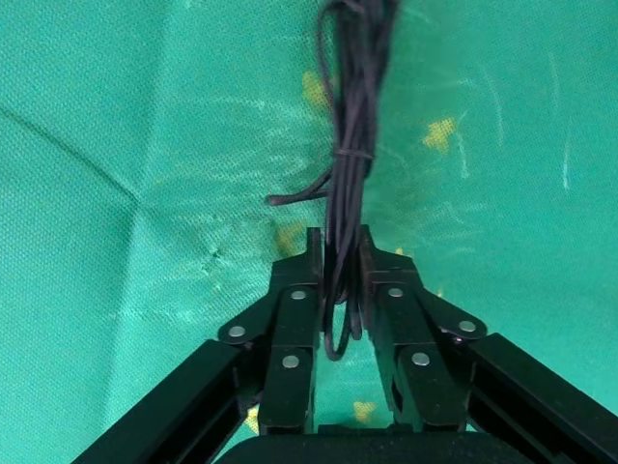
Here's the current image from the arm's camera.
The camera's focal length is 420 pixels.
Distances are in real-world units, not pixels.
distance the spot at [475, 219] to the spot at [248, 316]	131mm
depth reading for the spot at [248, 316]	106mm
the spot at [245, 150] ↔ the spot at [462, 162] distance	95mm
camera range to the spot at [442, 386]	81mm
